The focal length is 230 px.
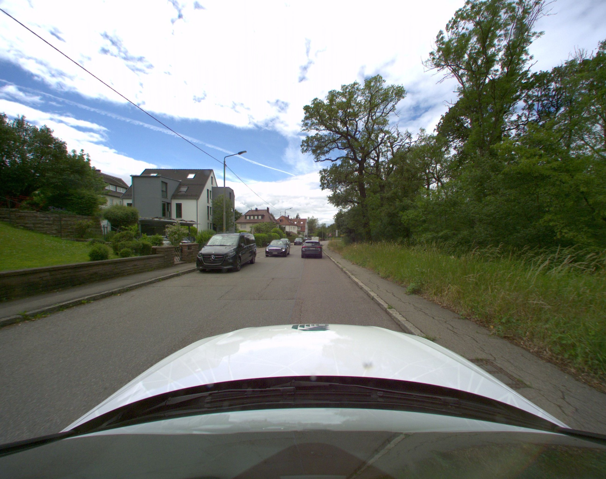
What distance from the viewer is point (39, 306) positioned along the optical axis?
480cm

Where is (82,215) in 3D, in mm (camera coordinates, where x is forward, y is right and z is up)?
(12974, -12848, 1300)

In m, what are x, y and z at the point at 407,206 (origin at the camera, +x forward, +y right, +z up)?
(16.81, 7.47, 2.32)

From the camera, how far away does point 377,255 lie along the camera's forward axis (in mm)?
10419

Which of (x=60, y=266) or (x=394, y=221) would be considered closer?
(x=60, y=266)

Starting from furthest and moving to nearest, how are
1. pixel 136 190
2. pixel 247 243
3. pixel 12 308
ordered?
1. pixel 136 190
2. pixel 247 243
3. pixel 12 308

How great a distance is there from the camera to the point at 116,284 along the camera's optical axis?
7057mm

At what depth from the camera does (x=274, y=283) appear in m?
7.93

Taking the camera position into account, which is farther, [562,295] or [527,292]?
[527,292]

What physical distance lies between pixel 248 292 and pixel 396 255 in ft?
18.2

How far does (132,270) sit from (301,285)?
692cm

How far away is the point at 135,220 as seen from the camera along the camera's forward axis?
1370 centimetres

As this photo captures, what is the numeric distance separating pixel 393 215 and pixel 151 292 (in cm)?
1776

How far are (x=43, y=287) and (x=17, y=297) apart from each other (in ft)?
1.85

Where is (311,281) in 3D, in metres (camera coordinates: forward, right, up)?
(8.25, 0.14, -1.57)

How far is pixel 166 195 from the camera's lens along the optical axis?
34239 mm

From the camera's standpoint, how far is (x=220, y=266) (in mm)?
10348

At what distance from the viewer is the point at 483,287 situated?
14.4 feet

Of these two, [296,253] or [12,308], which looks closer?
[12,308]

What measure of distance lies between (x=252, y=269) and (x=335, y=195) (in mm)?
21255

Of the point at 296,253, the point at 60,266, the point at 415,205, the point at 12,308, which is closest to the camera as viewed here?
the point at 12,308

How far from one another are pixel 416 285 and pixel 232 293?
513 centimetres

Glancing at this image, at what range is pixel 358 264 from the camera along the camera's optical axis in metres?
13.0
